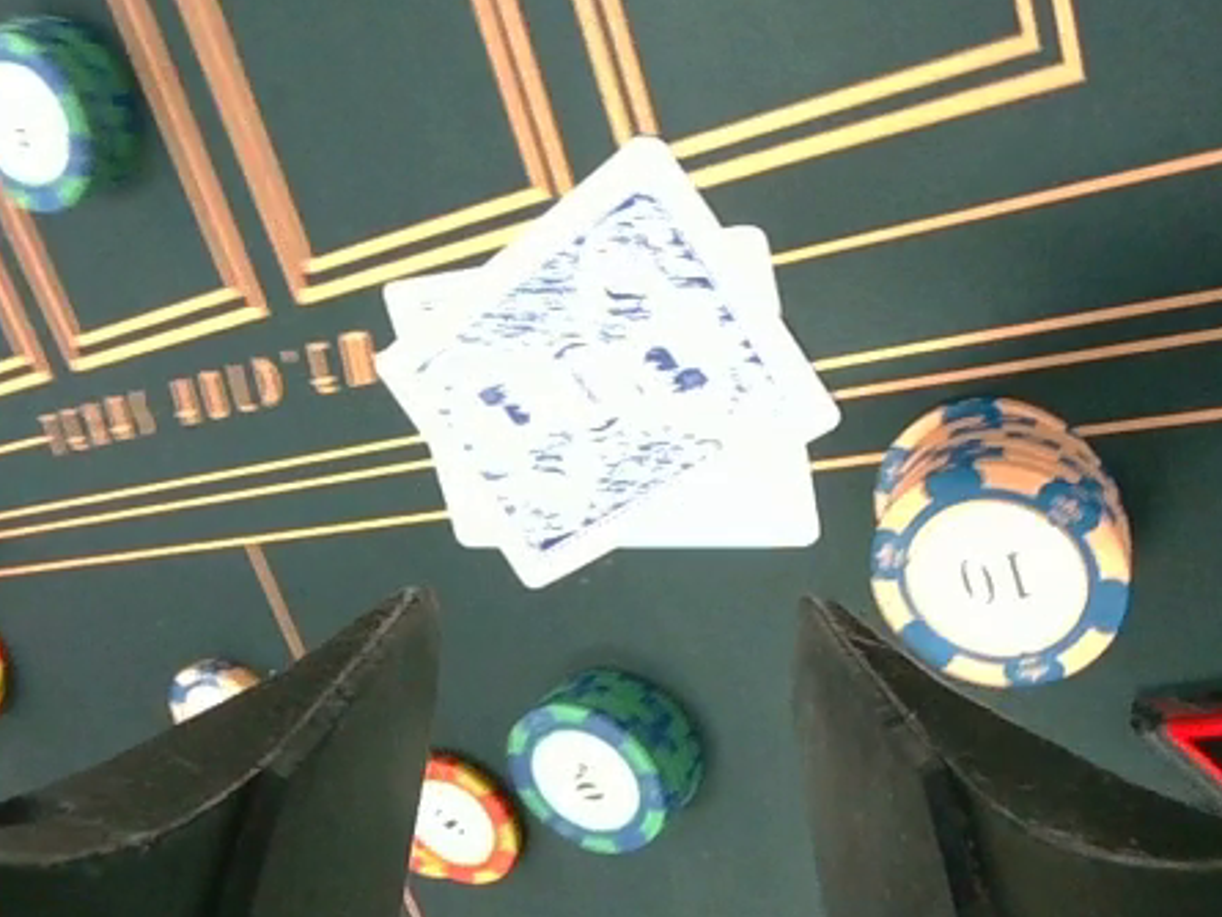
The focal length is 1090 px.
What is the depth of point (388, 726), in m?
0.121
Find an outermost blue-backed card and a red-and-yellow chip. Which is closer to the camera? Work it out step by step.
Outermost blue-backed card: at (594, 374), depth ≈ 22.0 cm
Red-and-yellow chip: at (465, 827), depth ≈ 28.7 cm
Comparison: 22.0 < 28.7
Closer to the camera: outermost blue-backed card
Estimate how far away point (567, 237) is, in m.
0.211
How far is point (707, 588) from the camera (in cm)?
22.9
